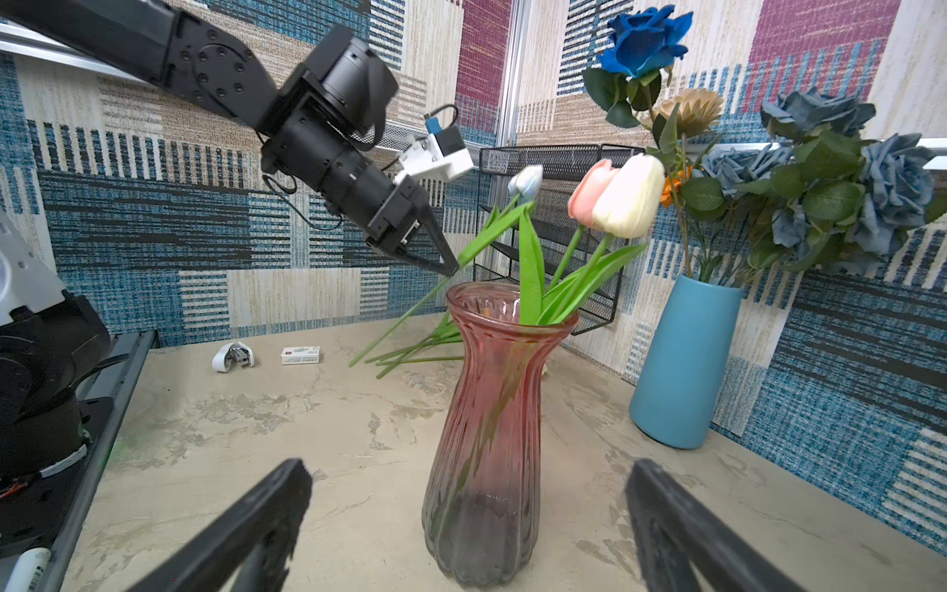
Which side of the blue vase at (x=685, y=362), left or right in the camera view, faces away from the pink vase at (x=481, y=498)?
right
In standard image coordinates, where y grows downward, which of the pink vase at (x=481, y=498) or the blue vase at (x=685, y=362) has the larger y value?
the pink vase
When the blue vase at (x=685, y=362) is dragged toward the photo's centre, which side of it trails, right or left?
right
